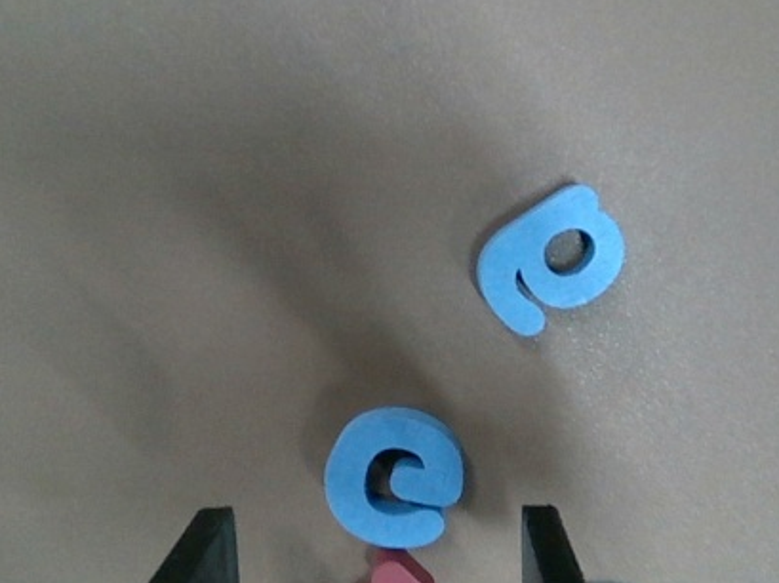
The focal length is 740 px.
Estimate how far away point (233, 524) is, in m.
0.160
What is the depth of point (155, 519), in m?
0.173
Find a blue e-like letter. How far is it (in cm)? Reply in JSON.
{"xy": [395, 477], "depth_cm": 16.8}
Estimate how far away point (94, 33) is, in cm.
16.0
